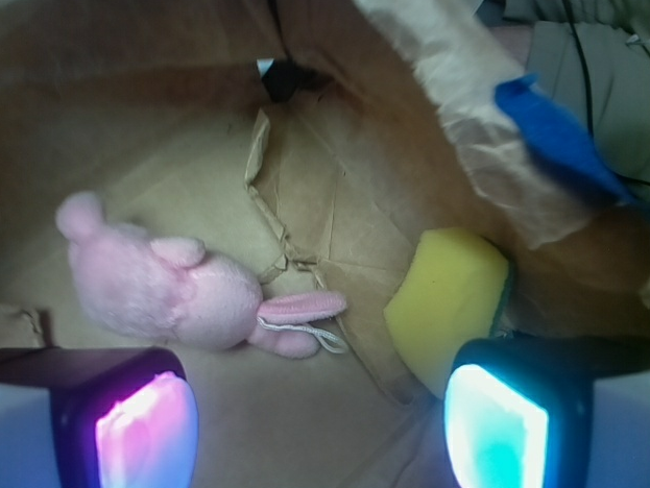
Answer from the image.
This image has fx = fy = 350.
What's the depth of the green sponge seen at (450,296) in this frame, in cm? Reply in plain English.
From the viewpoint of this photo, the green sponge seen at (450,296) is 12.1 cm away.
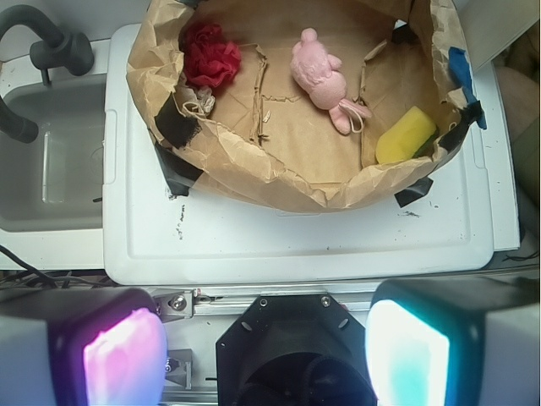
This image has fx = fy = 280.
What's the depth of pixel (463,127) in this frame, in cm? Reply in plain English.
From the viewpoint of this photo, pixel (463,127) is 16.6 cm away.
